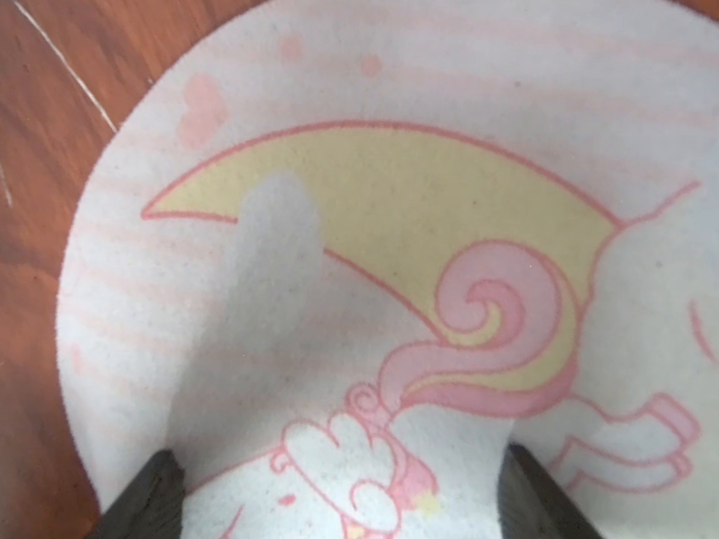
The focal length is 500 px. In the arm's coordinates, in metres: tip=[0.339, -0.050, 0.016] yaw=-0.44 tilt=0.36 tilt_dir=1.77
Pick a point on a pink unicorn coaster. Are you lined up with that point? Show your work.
Pink unicorn coaster: pixel (472, 208)
Going straight down, the gripper lands at: (354, 460)
Offset right in the image ≈ 0.021 m
Offset up in the image ≈ 0.050 m
Image right, in the arm's axes = (cos(yaw), sin(yaw)) = (cos(-0.44), sin(-0.44)) = (0.905, -0.426)
Image up, in the arm's axes = (-sin(yaw), cos(yaw)) = (0.426, 0.905)
Move = offset right × image right + offset up × image up = 0.021 × (0.905, -0.426) + 0.050 × (0.426, 0.905) = (0.040, 0.036) m
Goal = tip + move = (0.339, -0.050) + (0.040, 0.036) = (0.379, -0.014) m
Length of the move = √(0.040² + 0.036²) = 0.054 m
Lined up (within 0.02 m)? 0.054 ≥ 0.02, so no
